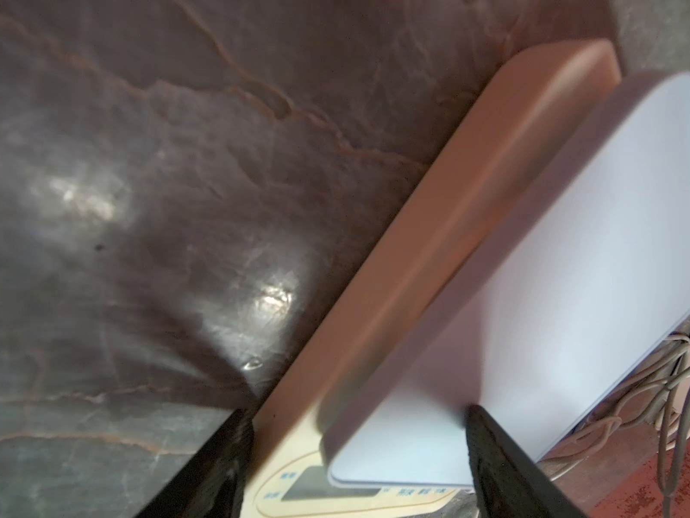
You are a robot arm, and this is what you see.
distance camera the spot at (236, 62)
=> 5.8 centimetres from the camera.
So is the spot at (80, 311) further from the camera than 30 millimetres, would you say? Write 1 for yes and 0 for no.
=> 1
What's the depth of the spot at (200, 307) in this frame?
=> That's 8.0 centimetres.
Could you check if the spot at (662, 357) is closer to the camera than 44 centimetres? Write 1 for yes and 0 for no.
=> 1
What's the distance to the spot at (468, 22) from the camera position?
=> Maybe 6.9 centimetres.
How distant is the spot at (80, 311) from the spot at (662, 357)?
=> Straight line: 40.9 centimetres.
